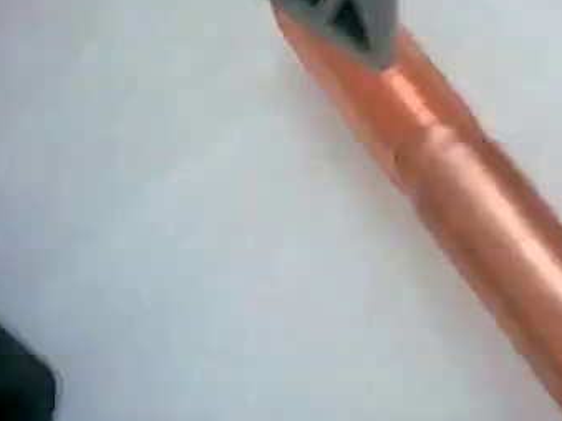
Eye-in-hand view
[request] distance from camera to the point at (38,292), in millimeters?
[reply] 205
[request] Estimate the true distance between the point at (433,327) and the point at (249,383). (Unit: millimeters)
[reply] 54
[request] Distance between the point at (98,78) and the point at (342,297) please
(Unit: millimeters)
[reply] 80
